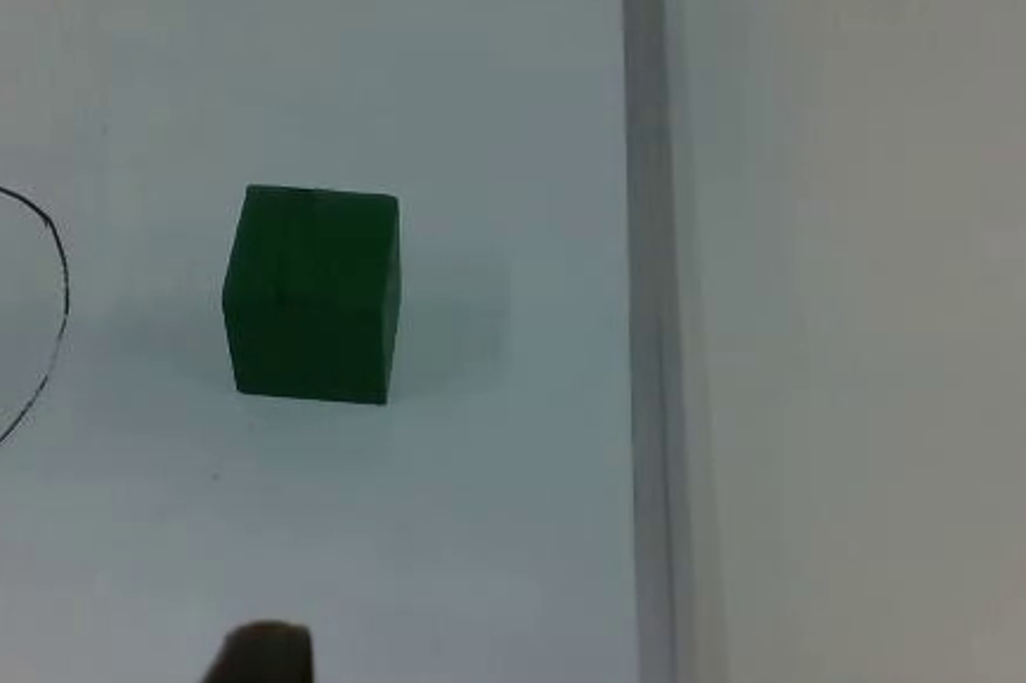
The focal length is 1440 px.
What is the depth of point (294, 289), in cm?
43.4
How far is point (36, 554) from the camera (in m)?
0.440
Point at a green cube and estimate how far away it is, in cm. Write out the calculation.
Location: (315, 261)
Endpoints: (303, 398), (320, 191)
Span in pixels = √((320 - 303)² + (398 - 191)²) = 208 px
True span ≈ 6.7 cm
Depth = focal length × true span / span in pixels = 1440 × 6.7 / 208 = 46.4 cm
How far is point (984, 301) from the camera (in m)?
0.490
